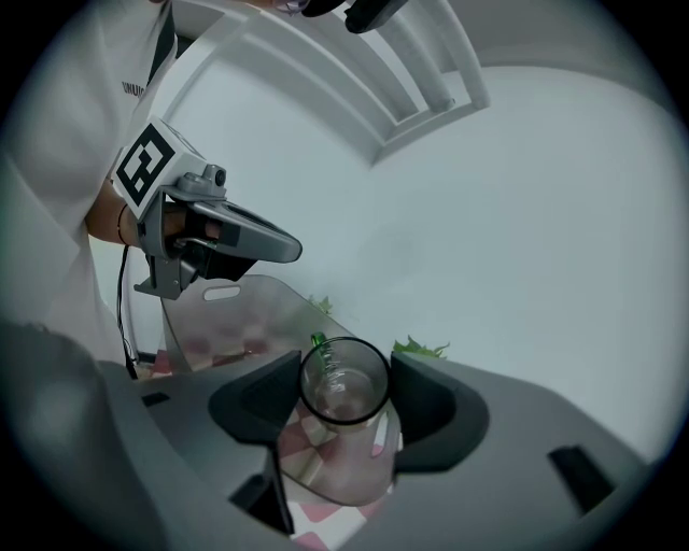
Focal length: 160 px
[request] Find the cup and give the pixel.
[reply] (345, 380)
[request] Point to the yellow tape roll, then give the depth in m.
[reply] no yellow tape roll in view
